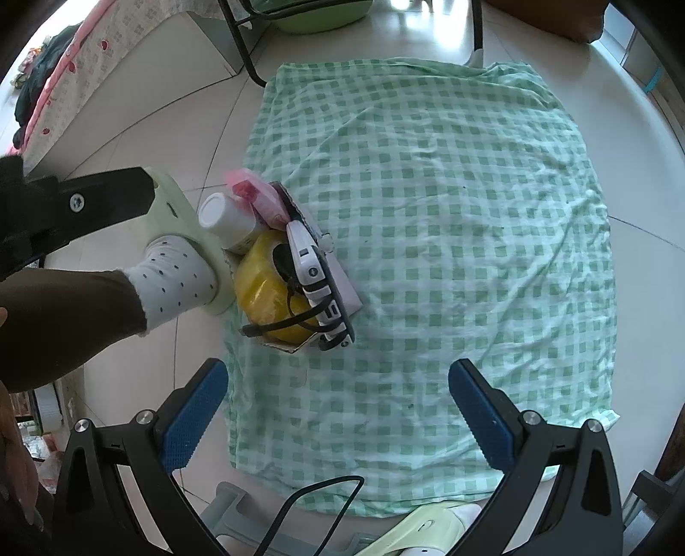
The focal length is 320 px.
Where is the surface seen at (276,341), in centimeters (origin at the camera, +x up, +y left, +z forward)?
(-5.7, 8.1, 34.9)

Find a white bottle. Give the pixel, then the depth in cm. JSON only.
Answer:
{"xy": [225, 218], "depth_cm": 31.1}

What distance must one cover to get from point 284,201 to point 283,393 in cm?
28.6

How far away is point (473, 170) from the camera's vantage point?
1.167ft

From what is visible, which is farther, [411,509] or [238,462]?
[238,462]

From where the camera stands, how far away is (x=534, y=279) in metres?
0.333

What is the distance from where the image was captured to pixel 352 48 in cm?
39.8

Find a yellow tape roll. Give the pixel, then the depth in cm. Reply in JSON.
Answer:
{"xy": [268, 287], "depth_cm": 30.9}

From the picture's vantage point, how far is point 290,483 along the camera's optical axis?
0.429 m

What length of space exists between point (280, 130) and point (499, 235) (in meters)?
0.394

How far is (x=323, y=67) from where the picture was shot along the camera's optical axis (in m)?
0.402

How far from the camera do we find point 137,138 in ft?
1.945

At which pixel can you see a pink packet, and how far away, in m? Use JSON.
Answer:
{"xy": [261, 199], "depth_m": 0.336}

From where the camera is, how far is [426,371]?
0.377 metres

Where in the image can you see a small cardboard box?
[286,344]

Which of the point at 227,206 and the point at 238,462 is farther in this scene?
the point at 238,462

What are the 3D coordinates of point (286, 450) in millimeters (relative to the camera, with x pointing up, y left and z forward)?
(-260, 92, 426)

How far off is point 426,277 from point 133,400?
2.433 feet

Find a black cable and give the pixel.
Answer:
(285,323)

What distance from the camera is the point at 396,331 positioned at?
1.274 feet

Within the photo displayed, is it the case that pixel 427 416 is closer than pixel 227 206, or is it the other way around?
pixel 227 206

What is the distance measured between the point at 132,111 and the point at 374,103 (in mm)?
847

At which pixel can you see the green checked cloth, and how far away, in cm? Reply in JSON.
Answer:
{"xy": [428, 214], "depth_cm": 37.6}
